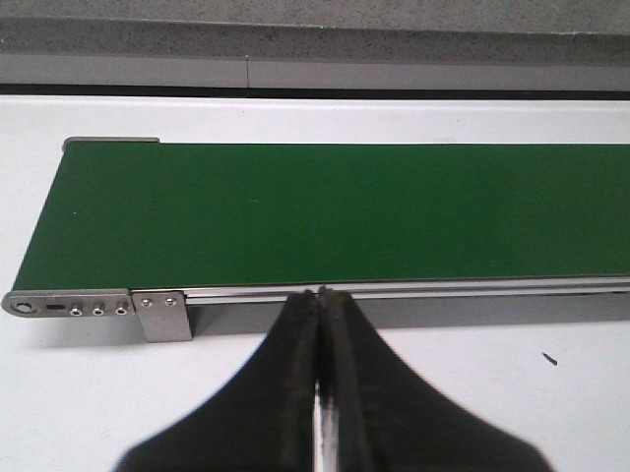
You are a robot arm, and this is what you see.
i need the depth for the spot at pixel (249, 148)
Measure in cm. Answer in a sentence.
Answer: The camera depth at the spot at pixel (249, 148) is 42.4 centimeters.
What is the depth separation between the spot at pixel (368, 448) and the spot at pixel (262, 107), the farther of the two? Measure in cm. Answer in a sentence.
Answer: Taking the spot at pixel (368, 448) as the reference, the spot at pixel (262, 107) is farther away by 51.3 centimeters.
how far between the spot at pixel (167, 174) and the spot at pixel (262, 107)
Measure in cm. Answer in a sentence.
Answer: A string stretched from the spot at pixel (167, 174) to the spot at pixel (262, 107) would measure 21.1 centimeters.
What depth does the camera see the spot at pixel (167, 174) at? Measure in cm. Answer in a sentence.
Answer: In this image, the depth of the spot at pixel (167, 174) is roughly 39.7 centimeters.
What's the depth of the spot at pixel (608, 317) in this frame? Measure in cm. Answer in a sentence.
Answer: From the lens, the spot at pixel (608, 317) is about 42.0 centimeters away.
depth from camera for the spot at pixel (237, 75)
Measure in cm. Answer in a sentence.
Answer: In this image, the depth of the spot at pixel (237, 75) is roughly 56.7 centimeters.
